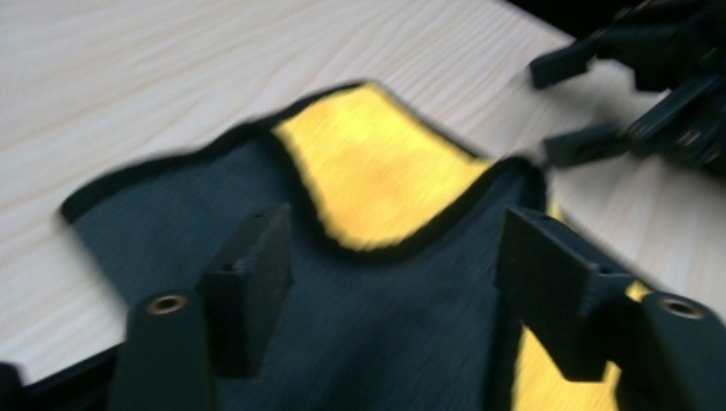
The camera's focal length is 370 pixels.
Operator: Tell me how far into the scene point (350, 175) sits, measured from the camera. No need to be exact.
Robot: 20 centimeters.
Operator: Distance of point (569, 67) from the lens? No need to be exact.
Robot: 27 centimeters.
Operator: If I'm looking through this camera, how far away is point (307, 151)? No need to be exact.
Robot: 20 centimeters.
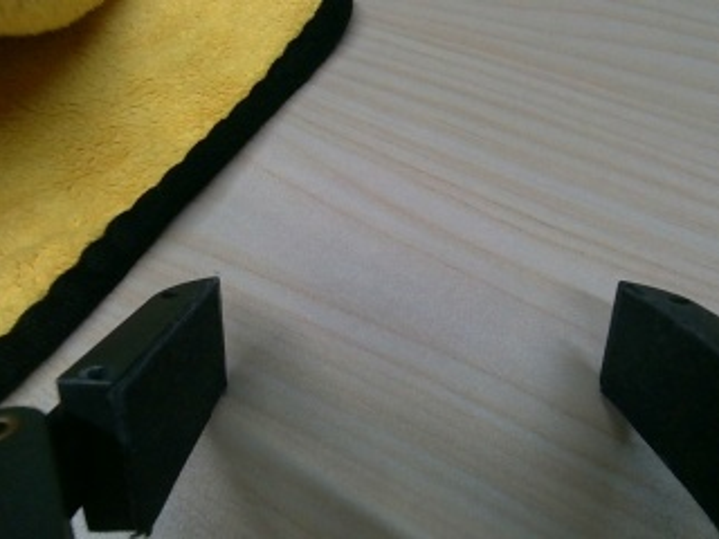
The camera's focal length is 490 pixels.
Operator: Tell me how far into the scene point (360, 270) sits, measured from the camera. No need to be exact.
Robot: 12 centimeters.
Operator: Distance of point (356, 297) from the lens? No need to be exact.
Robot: 11 centimeters.
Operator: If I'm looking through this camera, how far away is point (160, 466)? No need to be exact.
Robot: 7 centimeters.
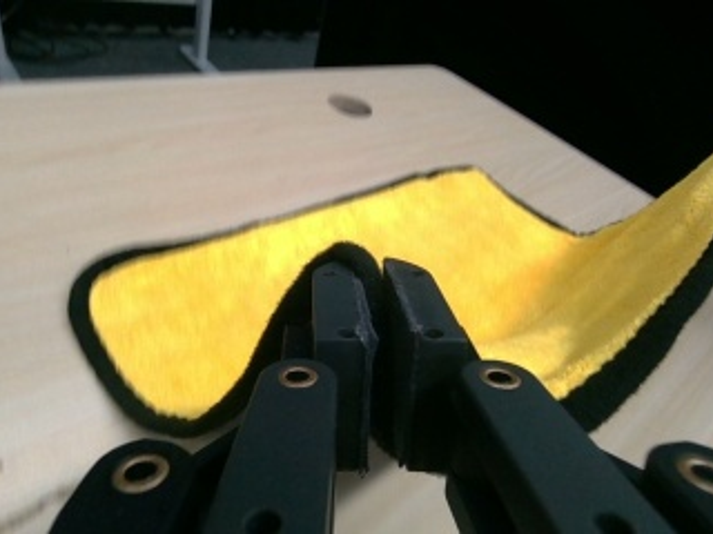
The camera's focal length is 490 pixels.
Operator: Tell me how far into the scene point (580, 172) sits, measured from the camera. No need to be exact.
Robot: 56 centimeters.
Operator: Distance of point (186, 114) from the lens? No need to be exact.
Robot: 41 centimeters.
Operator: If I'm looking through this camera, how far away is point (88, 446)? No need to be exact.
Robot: 19 centimeters.
